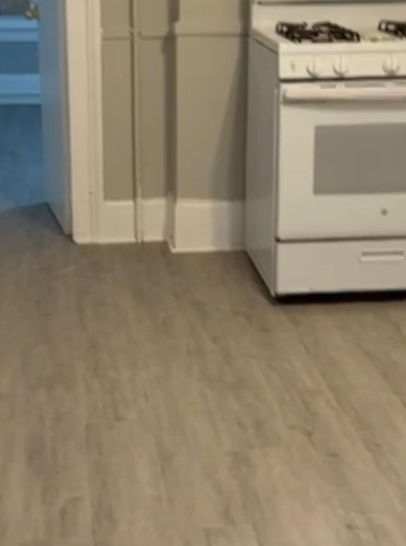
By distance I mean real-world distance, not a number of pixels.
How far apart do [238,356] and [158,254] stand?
3.35 feet

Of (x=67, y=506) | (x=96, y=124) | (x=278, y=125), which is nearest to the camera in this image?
(x=67, y=506)

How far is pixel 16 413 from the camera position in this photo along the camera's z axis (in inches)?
118

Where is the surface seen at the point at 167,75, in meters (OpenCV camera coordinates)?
(-0.14, -0.77, 4.20)

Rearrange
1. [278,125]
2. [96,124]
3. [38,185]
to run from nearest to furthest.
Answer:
[278,125], [96,124], [38,185]

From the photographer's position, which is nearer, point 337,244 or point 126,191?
point 337,244

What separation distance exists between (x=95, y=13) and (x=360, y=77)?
1.16m

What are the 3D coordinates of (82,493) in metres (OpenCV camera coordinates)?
(-0.29, 0.52, 2.60)

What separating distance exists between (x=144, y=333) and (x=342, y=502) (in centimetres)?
114

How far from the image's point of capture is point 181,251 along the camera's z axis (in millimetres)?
4289

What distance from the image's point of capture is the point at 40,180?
5339 mm

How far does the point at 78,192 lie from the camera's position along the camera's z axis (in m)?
4.30

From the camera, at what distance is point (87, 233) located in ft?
14.4

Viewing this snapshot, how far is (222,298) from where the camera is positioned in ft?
12.5

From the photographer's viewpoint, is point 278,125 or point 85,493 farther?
point 278,125

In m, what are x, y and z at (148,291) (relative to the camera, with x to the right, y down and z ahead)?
(-0.19, 0.07, 3.88)

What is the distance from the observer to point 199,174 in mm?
4222

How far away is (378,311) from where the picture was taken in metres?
3.69

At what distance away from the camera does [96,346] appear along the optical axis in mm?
3428

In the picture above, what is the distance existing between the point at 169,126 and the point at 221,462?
1.86 m

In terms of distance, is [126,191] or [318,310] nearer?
[318,310]

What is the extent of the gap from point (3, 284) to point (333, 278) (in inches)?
47.3

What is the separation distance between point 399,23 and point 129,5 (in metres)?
1.03
